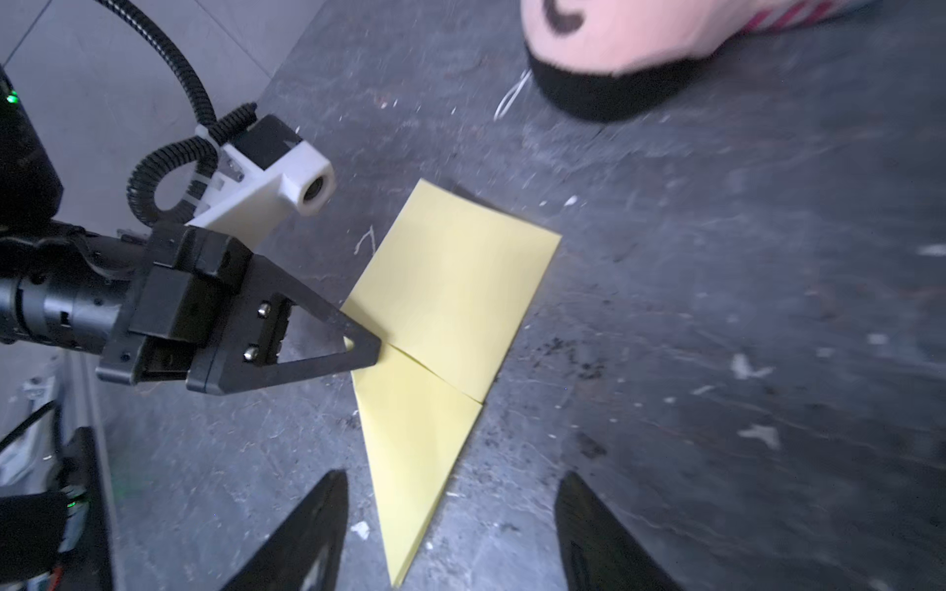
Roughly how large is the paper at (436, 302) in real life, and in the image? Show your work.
True size ≈ 10.1 cm
Opposite edges: (411, 356), (483, 207)
Apparent size = √((483 - 411)² + (356 - 207)²) = 165 px
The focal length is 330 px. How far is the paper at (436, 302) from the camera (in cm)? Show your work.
Distance = focal length · true size / apparent size = 330 · 10.1 / 165 = 20.2 cm
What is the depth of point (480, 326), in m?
0.195
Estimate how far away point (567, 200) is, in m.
0.198
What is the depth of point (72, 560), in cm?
28.5
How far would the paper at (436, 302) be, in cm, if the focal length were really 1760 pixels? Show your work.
Distance = focal length · true size / apparent size = 1760 · 10.1 / 165 = 107.7 cm
